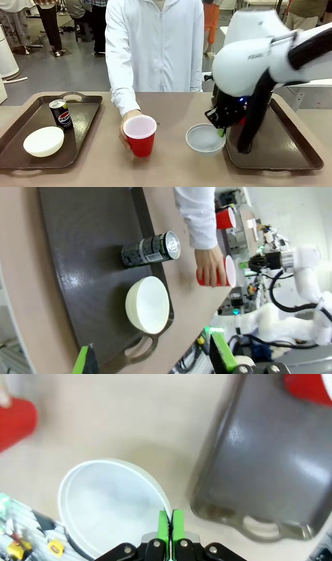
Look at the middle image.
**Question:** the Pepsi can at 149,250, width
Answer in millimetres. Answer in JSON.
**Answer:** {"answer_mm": 46}

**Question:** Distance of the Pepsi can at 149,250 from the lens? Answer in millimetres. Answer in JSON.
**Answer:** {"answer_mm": 380}

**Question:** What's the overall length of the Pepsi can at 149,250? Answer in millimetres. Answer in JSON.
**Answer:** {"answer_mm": 118}

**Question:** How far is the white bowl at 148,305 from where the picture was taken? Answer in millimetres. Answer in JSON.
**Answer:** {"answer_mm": 401}

